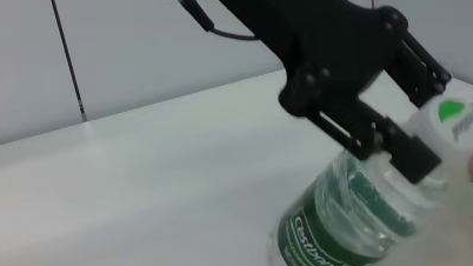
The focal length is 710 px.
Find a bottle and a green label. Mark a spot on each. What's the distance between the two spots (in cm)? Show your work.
Bottle: at (360, 207), depth ≈ 38.8 cm
Green label: at (319, 260), depth ≈ 41.9 cm
Difference across the image ≈ 4.1 cm
Depth difference = 41.9 − 38.8 = 3.1 cm
Straight-line distance = √(difference across the image² + depth difference²) = √(4.1² + 3.1²) = 5.1 cm
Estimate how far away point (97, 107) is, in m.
0.878
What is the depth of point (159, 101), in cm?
90.0
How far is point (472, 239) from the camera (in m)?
0.501
